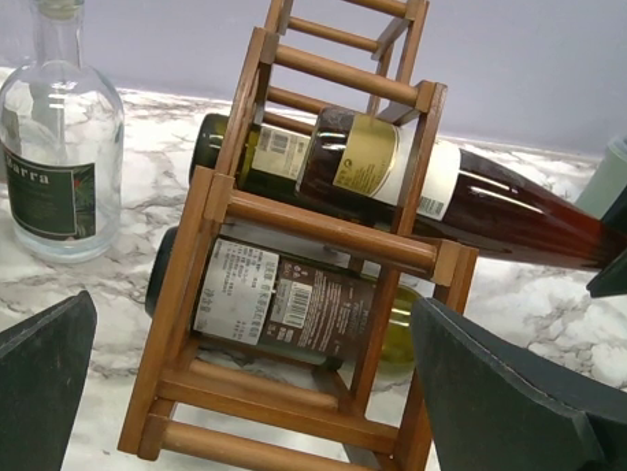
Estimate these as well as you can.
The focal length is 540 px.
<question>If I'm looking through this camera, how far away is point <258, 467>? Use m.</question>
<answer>Roughly 0.234 m.</answer>
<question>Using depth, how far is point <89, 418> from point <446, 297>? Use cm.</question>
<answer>Roughly 27.7 cm.</answer>
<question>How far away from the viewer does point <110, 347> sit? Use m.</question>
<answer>Roughly 0.417 m.</answer>
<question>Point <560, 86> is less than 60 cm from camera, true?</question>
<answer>No.</answer>
